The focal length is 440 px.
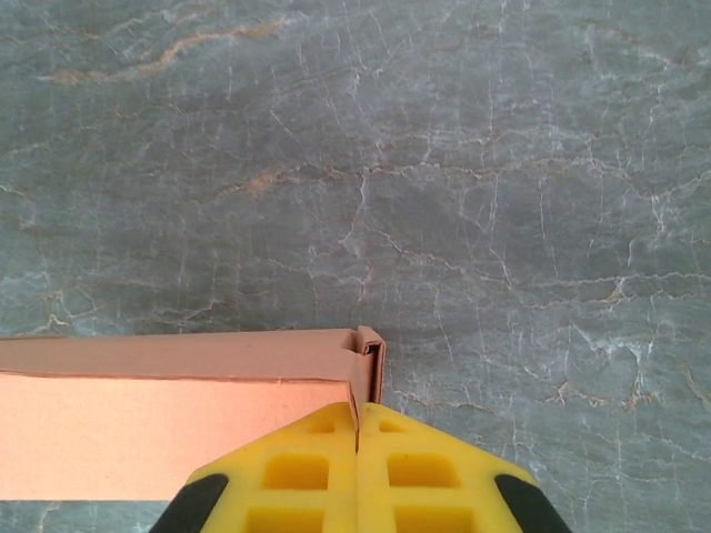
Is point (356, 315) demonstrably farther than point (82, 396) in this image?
Yes

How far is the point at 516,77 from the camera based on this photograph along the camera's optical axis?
0.769ft

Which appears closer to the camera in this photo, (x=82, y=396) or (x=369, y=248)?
(x=82, y=396)

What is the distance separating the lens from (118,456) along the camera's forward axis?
0.363ft

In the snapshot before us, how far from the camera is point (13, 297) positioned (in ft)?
0.884

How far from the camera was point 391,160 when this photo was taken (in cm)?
23.9

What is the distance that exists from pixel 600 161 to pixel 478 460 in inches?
7.91

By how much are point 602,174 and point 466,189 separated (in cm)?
6.8

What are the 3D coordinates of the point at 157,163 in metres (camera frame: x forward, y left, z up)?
(0.267, 0.125, 0.061)

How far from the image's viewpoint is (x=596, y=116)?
22.3 centimetres

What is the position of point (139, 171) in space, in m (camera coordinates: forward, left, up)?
(0.268, 0.137, 0.057)

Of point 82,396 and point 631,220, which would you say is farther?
point 631,220

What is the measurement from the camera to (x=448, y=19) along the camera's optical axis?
247 millimetres

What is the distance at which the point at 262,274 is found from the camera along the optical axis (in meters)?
0.242

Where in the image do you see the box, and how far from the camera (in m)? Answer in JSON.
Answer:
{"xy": [167, 426], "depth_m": 0.108}

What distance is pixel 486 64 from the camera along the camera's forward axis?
239mm

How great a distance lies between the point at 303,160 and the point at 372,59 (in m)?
0.072

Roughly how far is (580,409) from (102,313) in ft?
0.868
